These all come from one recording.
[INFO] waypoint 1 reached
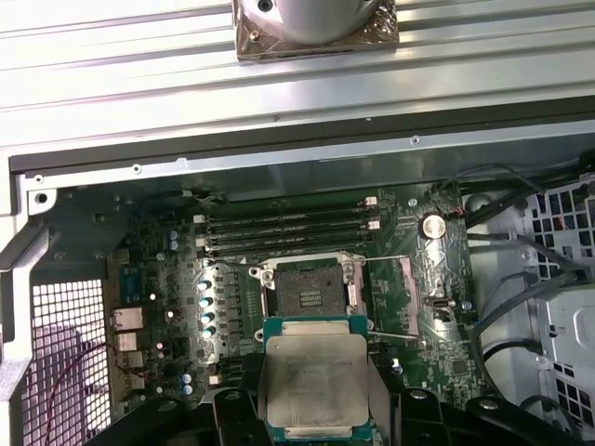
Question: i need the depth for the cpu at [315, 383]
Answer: ~155 millimetres

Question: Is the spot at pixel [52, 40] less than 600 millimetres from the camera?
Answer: Yes

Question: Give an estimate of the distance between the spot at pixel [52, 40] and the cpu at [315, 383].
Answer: ~411 millimetres

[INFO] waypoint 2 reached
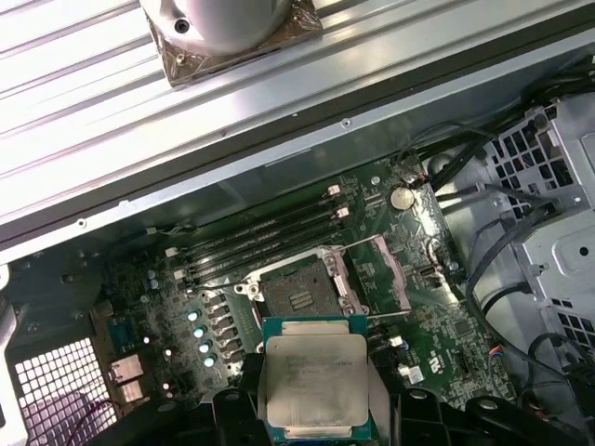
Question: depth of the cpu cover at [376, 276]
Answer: ~321 millimetres

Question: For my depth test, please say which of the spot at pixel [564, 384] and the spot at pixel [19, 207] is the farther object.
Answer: The spot at pixel [19, 207]

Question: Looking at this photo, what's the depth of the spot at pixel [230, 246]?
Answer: ~324 millimetres

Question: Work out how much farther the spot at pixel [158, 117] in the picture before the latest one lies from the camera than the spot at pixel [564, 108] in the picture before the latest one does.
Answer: ~182 millimetres

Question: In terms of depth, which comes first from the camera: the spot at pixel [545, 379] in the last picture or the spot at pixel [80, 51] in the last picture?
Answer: The spot at pixel [545, 379] in the last picture

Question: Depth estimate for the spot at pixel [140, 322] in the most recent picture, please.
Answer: ~321 millimetres

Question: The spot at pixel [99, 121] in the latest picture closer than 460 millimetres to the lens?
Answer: Yes

